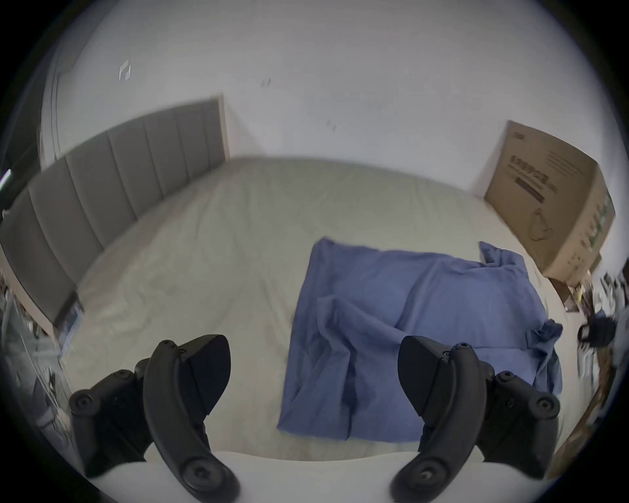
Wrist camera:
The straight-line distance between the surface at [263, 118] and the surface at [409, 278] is 37.8 inches.
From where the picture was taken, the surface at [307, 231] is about 15.8 inches away.
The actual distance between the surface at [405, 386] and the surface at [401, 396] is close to 5.8 inches.
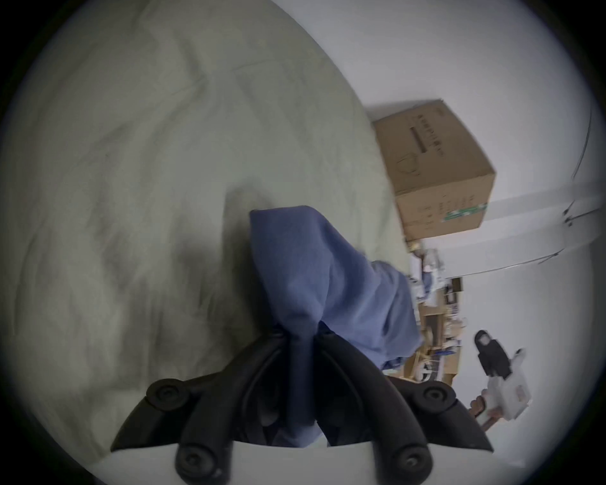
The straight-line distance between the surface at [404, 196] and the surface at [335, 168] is 22.8 inches.
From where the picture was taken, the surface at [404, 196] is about 26.3 inches away.
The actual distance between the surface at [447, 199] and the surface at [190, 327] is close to 35.8 inches.
